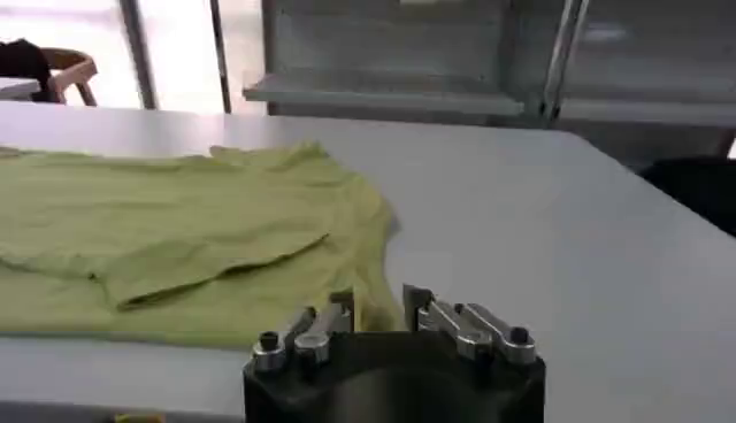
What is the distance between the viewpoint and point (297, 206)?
0.397 meters

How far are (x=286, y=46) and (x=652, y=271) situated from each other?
1.497 metres

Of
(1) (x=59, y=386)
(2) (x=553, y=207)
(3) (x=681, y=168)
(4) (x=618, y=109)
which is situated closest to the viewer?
(1) (x=59, y=386)

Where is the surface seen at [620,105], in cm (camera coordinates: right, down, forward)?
(82.1, -37.6, 124.9)

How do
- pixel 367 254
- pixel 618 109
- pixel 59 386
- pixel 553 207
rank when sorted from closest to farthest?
1. pixel 59 386
2. pixel 367 254
3. pixel 553 207
4. pixel 618 109

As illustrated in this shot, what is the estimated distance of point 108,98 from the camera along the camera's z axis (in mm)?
1892

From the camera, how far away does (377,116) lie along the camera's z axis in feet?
5.139

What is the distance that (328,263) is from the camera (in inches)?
12.25

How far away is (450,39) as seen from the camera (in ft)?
4.782

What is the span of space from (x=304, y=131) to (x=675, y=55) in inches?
62.36

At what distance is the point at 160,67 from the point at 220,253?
1873 millimetres

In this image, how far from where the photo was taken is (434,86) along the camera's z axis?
4.401 ft

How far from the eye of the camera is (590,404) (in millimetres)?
212

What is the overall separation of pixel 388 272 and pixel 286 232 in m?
0.104

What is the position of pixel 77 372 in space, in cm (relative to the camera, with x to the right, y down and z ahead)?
(-16.9, 8.8, 21.6)

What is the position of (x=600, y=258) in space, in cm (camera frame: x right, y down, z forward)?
(20.7, 3.5, 34.2)

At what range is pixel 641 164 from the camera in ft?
5.231

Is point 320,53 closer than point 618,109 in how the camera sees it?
No

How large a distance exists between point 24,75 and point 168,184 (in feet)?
5.827

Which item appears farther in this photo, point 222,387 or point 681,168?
point 681,168

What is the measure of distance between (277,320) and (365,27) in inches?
56.67

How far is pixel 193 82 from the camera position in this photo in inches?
71.10

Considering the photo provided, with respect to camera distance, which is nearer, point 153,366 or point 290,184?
point 153,366
